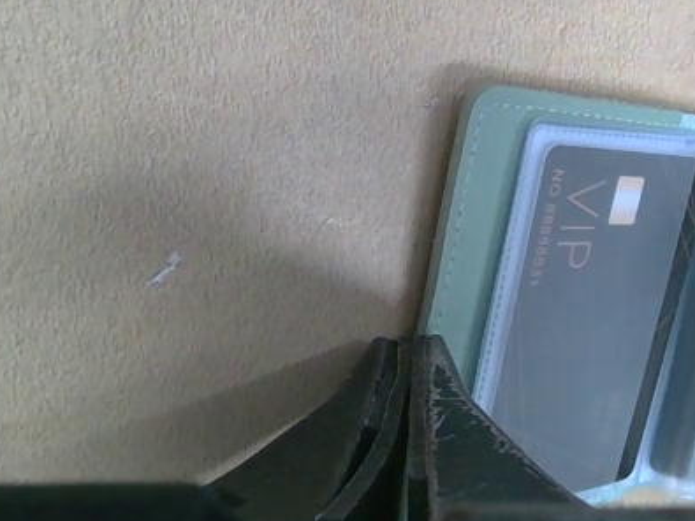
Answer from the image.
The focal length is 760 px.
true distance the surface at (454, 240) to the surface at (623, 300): 51 mm
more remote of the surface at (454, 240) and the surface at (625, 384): The surface at (625, 384)
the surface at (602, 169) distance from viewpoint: 155 mm
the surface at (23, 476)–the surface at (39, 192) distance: 47 mm
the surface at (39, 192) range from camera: 117 mm
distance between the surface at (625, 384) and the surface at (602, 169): 58 mm
